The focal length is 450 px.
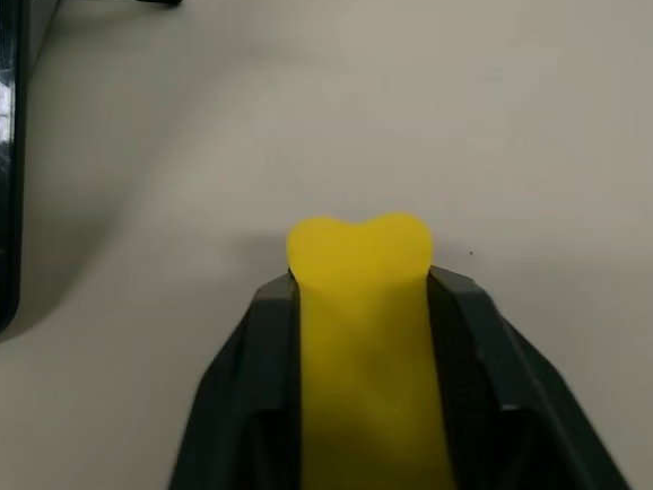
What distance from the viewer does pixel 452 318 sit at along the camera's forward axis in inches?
3.08

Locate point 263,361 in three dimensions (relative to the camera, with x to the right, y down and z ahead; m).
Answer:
(-0.009, 0.017, 0.066)

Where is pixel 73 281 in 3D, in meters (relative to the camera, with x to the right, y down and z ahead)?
(-0.067, 0.010, 0.115)

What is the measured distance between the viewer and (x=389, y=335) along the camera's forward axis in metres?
0.089

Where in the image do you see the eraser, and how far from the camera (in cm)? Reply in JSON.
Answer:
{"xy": [360, 314], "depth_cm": 9.0}

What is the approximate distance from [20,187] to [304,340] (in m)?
0.072

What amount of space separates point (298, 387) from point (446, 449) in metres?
0.029

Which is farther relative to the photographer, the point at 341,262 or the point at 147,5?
the point at 147,5

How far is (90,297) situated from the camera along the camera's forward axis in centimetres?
11.4

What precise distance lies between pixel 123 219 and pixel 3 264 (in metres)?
0.035

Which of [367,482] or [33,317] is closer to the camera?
[367,482]

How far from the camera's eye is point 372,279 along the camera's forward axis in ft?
0.308

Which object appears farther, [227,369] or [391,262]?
[391,262]

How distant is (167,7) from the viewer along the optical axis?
0.151 meters

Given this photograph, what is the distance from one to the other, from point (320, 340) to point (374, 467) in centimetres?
2.5

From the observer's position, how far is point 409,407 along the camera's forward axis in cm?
8.3

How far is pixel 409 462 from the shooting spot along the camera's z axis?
0.080m

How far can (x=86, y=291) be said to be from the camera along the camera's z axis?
0.115 metres
